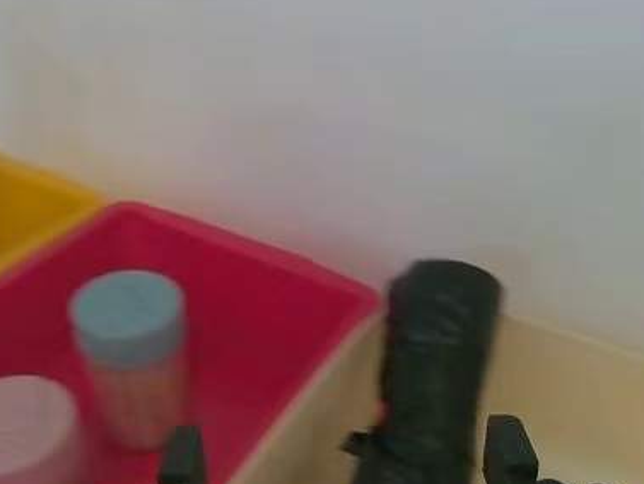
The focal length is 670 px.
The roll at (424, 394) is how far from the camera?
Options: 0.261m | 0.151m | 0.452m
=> 0.261m
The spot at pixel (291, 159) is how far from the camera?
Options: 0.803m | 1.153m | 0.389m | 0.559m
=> 0.389m
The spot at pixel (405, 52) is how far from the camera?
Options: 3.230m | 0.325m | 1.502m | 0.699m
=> 0.325m
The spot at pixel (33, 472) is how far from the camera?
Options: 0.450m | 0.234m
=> 0.234m
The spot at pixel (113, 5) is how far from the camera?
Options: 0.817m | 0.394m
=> 0.394m
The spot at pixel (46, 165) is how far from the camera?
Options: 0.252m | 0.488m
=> 0.488m
